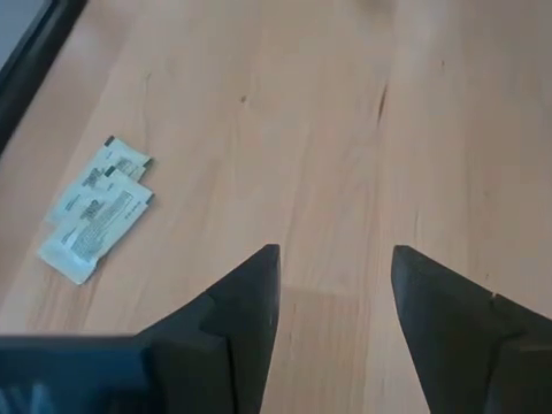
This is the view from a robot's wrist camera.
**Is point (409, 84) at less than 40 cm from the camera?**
yes

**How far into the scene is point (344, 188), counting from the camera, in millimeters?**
around 212 mm

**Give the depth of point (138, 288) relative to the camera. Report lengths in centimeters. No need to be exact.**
around 20 cm

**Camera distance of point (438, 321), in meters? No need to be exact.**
around 0.08 m

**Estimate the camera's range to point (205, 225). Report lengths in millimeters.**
around 210 mm

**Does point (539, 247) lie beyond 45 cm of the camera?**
no

